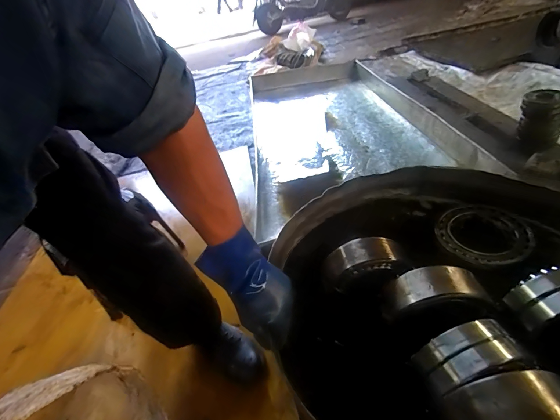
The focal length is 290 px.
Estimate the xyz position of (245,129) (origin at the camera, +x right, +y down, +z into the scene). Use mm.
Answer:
(-259, -614, 2176)

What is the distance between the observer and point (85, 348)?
1005 millimetres

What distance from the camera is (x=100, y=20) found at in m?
0.21

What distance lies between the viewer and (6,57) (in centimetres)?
18.0

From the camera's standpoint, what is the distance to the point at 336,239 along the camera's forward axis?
0.68 metres

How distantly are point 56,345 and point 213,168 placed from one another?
108.8 centimetres

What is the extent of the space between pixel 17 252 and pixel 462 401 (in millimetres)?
1861

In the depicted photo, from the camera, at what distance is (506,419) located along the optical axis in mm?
319

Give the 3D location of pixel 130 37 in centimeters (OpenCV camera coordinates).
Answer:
(-12.1, -14.0, 23.1)

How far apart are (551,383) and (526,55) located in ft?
8.44

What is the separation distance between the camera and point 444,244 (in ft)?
1.91

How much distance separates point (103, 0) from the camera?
0.670 ft

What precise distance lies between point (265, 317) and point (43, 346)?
3.407ft

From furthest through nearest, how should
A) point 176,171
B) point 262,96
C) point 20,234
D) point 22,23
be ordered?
point 262,96 → point 20,234 → point 176,171 → point 22,23

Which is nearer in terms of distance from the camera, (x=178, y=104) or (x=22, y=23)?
(x=22, y=23)

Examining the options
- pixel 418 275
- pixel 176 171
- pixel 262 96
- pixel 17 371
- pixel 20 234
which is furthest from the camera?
pixel 262 96

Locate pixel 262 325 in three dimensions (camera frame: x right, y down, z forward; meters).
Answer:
(-0.026, 0.175, 0.430)

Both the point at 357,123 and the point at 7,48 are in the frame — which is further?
the point at 357,123

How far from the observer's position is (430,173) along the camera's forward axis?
0.67 meters

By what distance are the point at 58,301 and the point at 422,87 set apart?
220.9 cm

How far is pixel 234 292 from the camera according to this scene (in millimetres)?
447

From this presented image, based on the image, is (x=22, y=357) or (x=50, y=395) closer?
(x=50, y=395)

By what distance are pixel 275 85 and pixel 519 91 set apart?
1549mm
